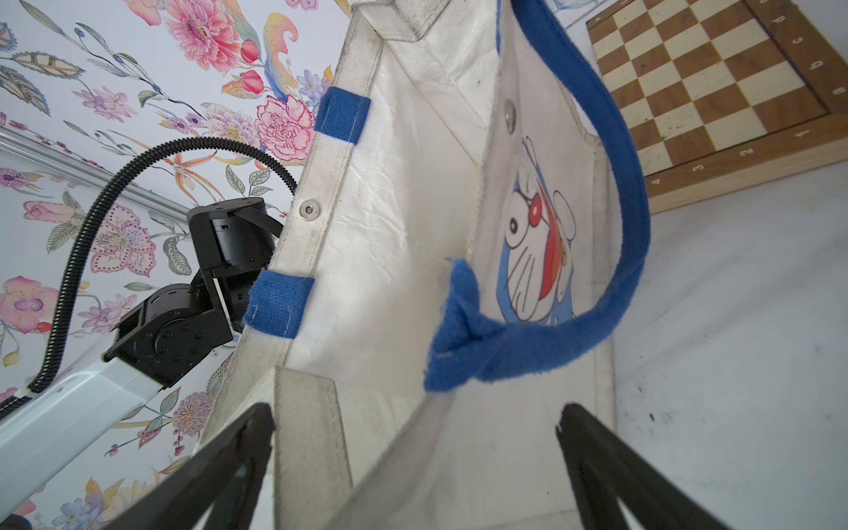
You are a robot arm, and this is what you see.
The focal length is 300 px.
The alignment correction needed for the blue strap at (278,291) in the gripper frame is 4 in to the left and 1 in down.
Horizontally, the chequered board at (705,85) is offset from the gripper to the right.
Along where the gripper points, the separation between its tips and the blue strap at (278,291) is 4 in.
